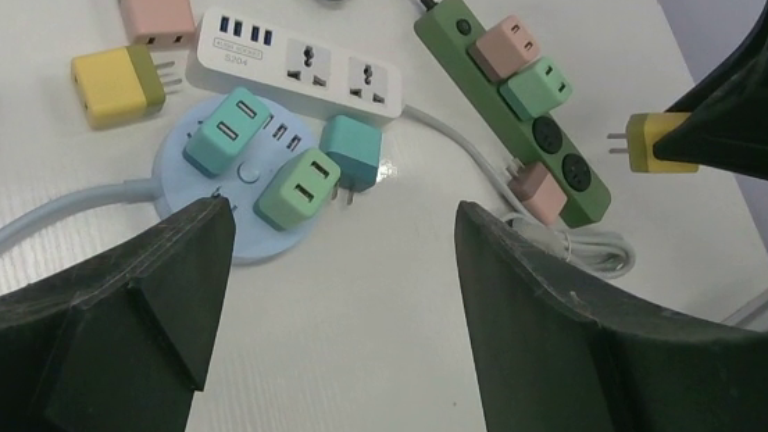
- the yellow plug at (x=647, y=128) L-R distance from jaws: 8.1 in to the right
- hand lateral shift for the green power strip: 3.2 in to the right
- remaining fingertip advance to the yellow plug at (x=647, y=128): 6.8 in
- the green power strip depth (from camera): 18.7 in
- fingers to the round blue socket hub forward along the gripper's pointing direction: 6.0 in
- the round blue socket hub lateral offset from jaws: 1.9 in to the left
